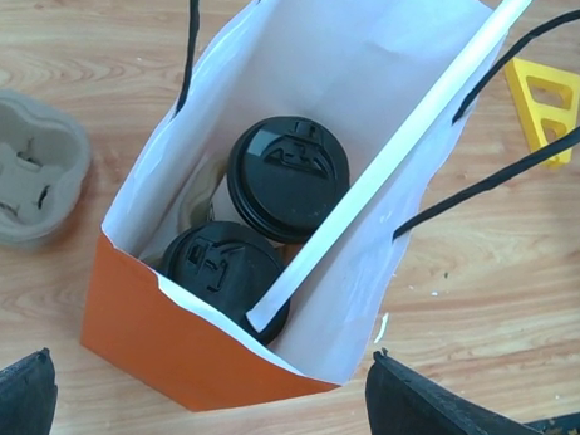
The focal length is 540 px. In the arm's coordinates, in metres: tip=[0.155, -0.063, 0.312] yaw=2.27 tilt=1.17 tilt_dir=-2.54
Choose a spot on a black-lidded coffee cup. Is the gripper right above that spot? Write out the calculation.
Black-lidded coffee cup: pixel (285, 185)
Where the gripper would land: (126, 419)
Gap right in the picture ≈ 0.086 m
Gap up in the picture ≈ 0.146 m
Picture right, in the arm's axes = (cos(yaw), sin(yaw)) = (cos(2.27), sin(2.27)) = (-0.644, 0.765)
Picture up, in the arm's axes = (-sin(yaw), cos(yaw)) = (-0.765, -0.644)
Move = gap right * picture right + gap up * picture up = 0.086 * (-0.644, 0.765) + 0.146 * (-0.765, -0.644) = (-0.167, -0.028) m
Target = tip + move = (0.155, -0.063) + (-0.167, -0.028) = (-0.012, -0.091) m
Length of the move = sqrt((-0.167)^2 + (-0.028)^2) = 0.169 m
Lined up (within 0.02 m)? 0.169 >= 0.02, so no
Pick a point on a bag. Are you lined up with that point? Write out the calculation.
Bag: pixel (370, 63)
Where the gripper would land: (126, 419)
Gap right in the picture ≈ 0.117 m
Gap up in the picture ≈ 0.198 m
Picture right, in the arm's axes = (cos(yaw), sin(yaw)) = (cos(2.27), sin(2.27)) = (-0.644, 0.765)
Picture up, in the arm's axes = (-sin(yaw), cos(yaw)) = (-0.765, -0.644)
Move = gap right * picture right + gap up * picture up = 0.117 * (-0.644, 0.765) + 0.198 * (-0.765, -0.644) = (-0.227, -0.038) m
Target = tip + move = (0.155, -0.063) + (-0.227, -0.038) = (-0.072, -0.101) m
Length of the move = sqrt((-0.227)^2 + (-0.038)^2) = 0.230 m
Lined up (within 0.02 m)? 0.230 >= 0.02, so no
